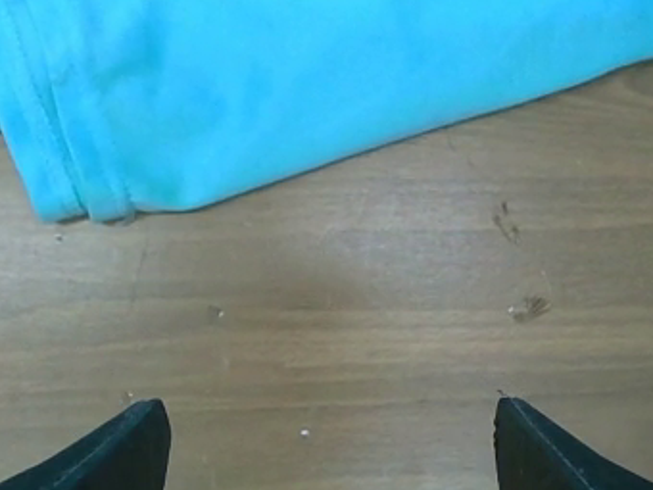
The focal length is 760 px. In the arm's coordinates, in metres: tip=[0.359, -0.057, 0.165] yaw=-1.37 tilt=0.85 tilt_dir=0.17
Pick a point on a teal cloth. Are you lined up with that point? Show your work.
Teal cloth: at (185, 29)
Going straight down, the gripper lands at: (329, 360)
Gap right in the image ≈ -0.051 m
Gap up in the image ≈ 0.124 m
Image right, in the arm's axes = (cos(yaw), sin(yaw)) = (cos(-1.37), sin(-1.37)) = (0.199, -0.980)
Image up, in the arm's axes = (-sin(yaw), cos(yaw)) = (0.980, 0.199)
Move = gap right × image right + gap up × image up = -0.051 × (0.199, -0.980) + 0.124 × (0.980, 0.199) = (0.111, 0.075) m
New position = tip + move = (0.359, -0.057) + (0.111, 0.075) = (0.470, 0.018) m
Distance to move = √(0.111² + 0.075²) = 0.134 m
Lined up (within 0.02 m)? 0.134 ≥ 0.02, so no
